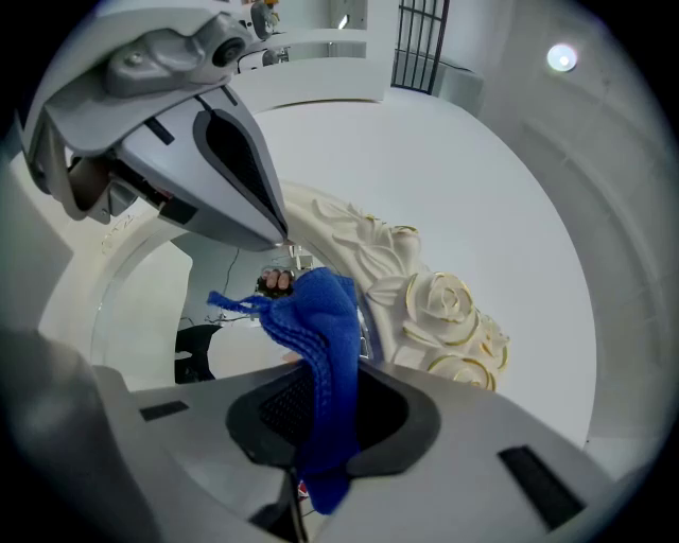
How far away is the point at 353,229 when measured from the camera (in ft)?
0.434

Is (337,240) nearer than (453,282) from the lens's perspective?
No

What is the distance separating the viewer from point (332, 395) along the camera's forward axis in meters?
0.074

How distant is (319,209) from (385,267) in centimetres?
8.5

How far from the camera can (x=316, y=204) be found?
0.494 feet

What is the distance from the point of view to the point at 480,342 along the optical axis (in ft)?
0.242

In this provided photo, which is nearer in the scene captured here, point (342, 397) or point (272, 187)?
point (342, 397)

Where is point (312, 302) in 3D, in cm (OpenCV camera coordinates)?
(-1.7, 1.7, 9.6)

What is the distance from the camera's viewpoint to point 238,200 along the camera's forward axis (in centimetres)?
6.5

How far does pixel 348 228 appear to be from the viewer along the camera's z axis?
13.4 centimetres

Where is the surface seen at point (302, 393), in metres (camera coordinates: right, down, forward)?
(-0.020, 0.063, 0.073)

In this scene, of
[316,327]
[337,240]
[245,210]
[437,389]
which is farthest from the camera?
[337,240]

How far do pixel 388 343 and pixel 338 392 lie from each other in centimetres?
4.4

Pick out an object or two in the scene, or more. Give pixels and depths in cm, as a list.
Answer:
- cloth (318,323): 9.2 cm

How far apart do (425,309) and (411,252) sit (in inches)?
1.66

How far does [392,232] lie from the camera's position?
0.116 m

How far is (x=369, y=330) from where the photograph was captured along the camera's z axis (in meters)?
0.112

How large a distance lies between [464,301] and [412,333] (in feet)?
0.128
